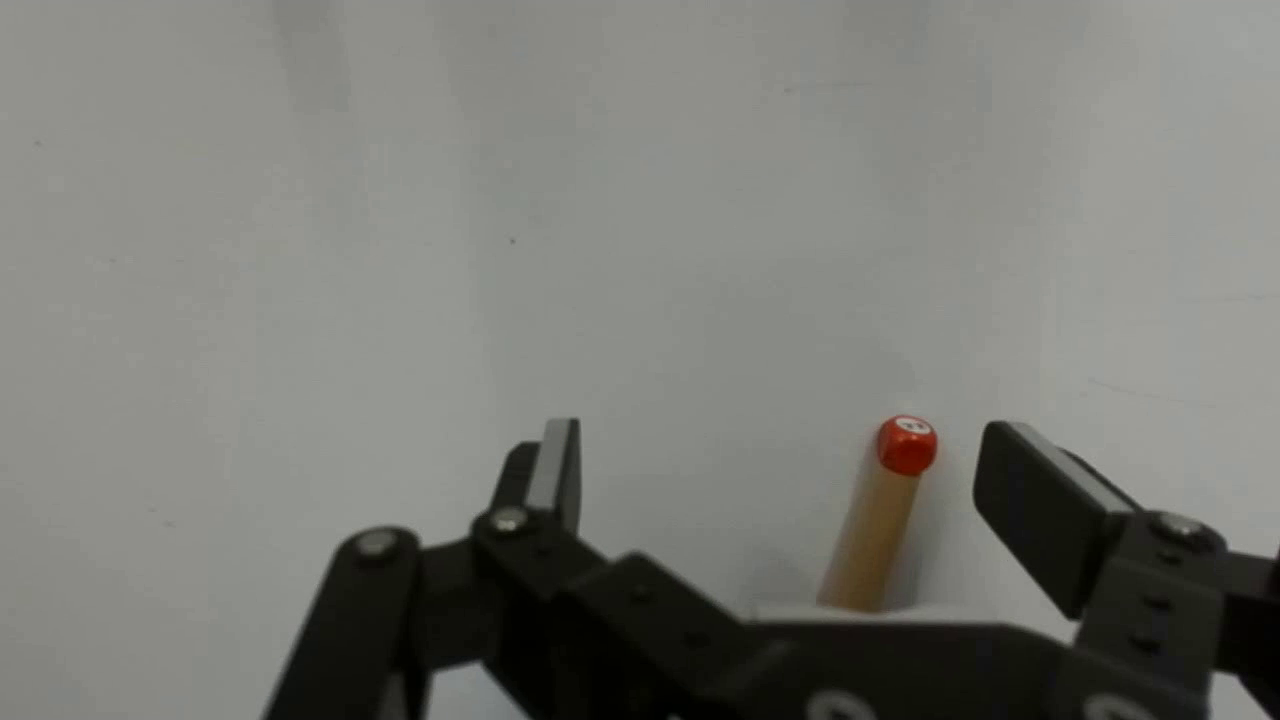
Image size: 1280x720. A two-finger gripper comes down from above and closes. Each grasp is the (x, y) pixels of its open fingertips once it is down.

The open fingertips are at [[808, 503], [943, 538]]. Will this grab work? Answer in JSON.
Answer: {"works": true}

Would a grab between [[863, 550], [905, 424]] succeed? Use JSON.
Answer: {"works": false, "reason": "finger_hits_object"}

